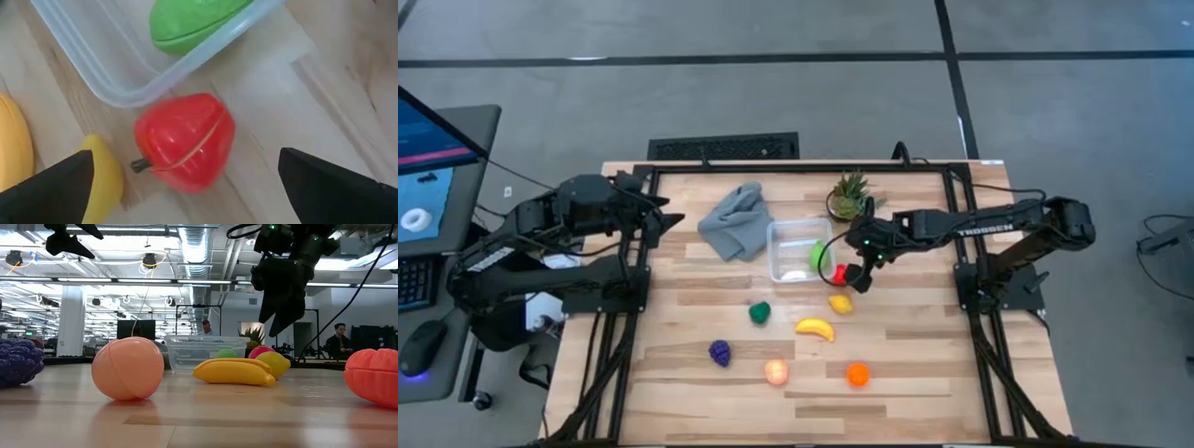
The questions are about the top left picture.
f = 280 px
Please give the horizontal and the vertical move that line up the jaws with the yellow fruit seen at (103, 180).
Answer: Just 4.8cm to the left and 4.8cm down.
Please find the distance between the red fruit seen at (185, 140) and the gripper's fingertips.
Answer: Looks like 4.5cm.
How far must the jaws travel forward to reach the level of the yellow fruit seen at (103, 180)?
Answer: 5.6cm ahead.
